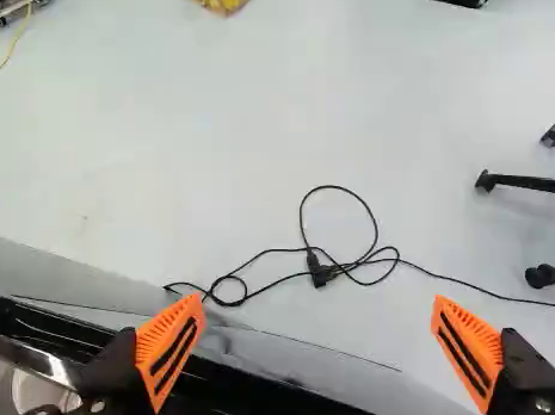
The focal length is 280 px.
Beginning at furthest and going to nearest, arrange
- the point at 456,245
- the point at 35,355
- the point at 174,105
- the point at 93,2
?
the point at 93,2
the point at 174,105
the point at 456,245
the point at 35,355

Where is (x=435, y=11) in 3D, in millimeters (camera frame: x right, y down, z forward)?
(793, -986, 1434)

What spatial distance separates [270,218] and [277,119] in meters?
0.488

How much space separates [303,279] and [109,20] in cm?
206.3

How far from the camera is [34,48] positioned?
207.0 centimetres

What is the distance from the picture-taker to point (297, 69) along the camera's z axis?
57.48 inches

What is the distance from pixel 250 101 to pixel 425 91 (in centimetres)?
79.7

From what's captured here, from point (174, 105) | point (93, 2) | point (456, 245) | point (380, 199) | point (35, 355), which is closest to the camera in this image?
point (35, 355)

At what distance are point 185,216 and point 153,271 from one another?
0.246 m

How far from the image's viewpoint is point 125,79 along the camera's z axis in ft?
5.626

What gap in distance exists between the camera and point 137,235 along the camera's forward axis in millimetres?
1246

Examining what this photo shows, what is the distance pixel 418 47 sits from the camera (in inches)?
53.23

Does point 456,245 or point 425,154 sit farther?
point 425,154

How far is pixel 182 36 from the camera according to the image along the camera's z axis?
1781mm

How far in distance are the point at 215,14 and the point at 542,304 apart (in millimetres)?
2099

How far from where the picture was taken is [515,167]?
0.981 meters

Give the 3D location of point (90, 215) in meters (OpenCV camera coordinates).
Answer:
(-0.799, 0.042, 1.353)

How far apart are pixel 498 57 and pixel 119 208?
1.795 meters

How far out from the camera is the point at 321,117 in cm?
129.6

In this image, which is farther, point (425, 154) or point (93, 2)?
point (93, 2)

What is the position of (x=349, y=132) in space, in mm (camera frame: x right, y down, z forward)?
(308, -315, 1225)

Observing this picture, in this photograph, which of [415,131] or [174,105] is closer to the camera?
[415,131]

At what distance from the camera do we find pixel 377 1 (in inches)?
61.35
